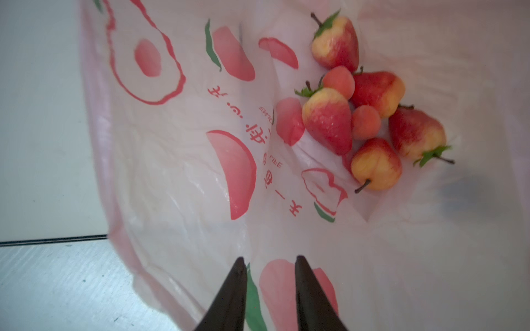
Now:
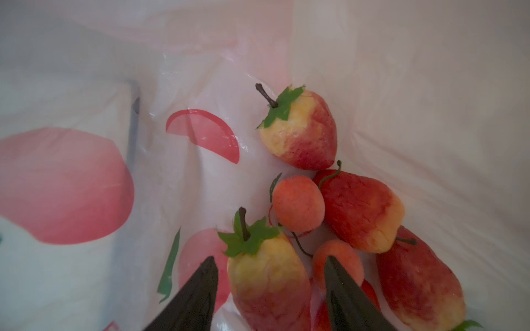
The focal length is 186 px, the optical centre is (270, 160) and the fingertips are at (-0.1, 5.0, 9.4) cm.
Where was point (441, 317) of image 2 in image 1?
[426, 136]
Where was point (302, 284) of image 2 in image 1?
[347, 106]
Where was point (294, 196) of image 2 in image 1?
[337, 76]
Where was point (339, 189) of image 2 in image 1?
[362, 79]
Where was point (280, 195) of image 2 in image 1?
[328, 76]
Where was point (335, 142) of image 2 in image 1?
[358, 52]
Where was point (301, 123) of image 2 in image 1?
[339, 31]
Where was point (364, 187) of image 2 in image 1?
[378, 75]
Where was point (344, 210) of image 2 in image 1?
[366, 87]
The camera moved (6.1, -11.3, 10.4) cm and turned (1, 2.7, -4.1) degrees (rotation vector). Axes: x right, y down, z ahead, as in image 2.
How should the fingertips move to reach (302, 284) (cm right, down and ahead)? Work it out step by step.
Same point in image 1: (347, 106)
Lens distortion: small
With the camera's turn undone = (347, 106) rotated by (-1, -2.7, 4.1) degrees = (340, 116)
Shift in y = 116 − 284 = -168 px
Pixels from centre = 116 − 160 = -44 px
Depth = (focal length × move down − pixels from centre × move ahead) ÷ shift = (186 × (-11.3) − (-44) × 10.4) ÷ (-168) = (-2101.8 − (-457.6)) ÷ (-168) = -1644.2 ÷ (-168) = 9.8 cm
Right of the camera ≈ 1.6 cm
Down from the camera ≈ 6.1 cm
Offset = (right, down, depth) − fingertips = (1.6, 6.1, 9.8) − (-0.1, 5.0, 9.4) = (1.7, 1.1, 0.4) cm
If I closed now, would that point be between the fingertips? maybe
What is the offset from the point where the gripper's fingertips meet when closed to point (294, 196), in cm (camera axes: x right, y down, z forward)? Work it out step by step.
Same point in image 1: (337, 76)
Lens distortion: small, but non-square pixels can throw off triangulation
Depth by eye ≈ 13.3 cm
Right of the camera ≈ 1.7 cm
Down from the camera ≈ 2.4 cm
Offset = (right, down, depth) − fingertips = (1.7, 2.4, 13.3) − (-0.1, 5.0, 9.4) = (1.8, -2.6, 3.9) cm
If I closed now, would that point be between the fingertips? no
